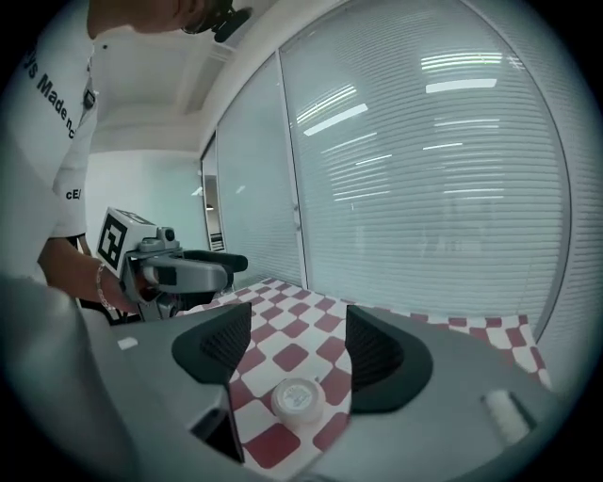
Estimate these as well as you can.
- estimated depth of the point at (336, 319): 51.9 cm.
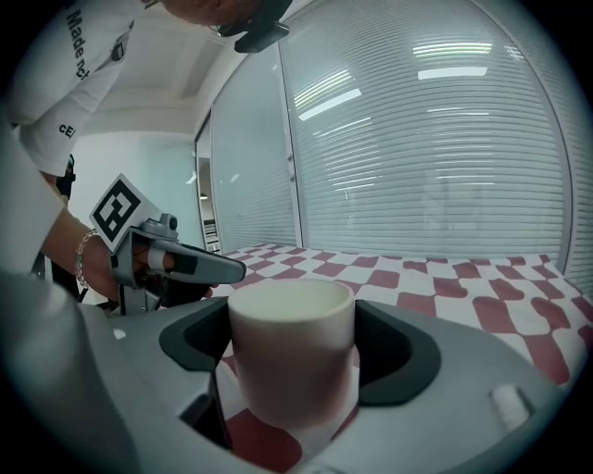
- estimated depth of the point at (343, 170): 50.4 cm.
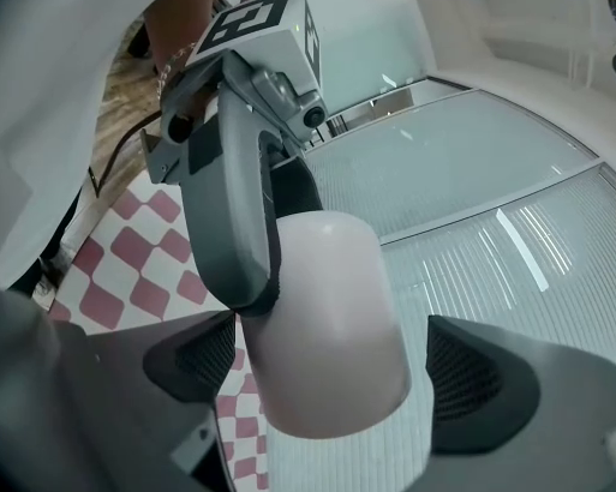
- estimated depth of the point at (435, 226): 57.1 cm.
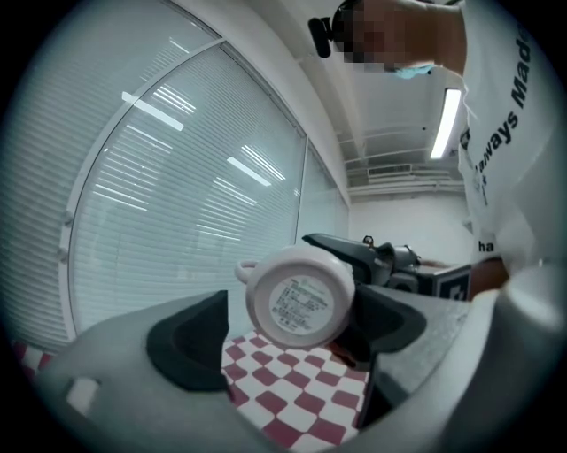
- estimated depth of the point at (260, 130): 80.0 cm.
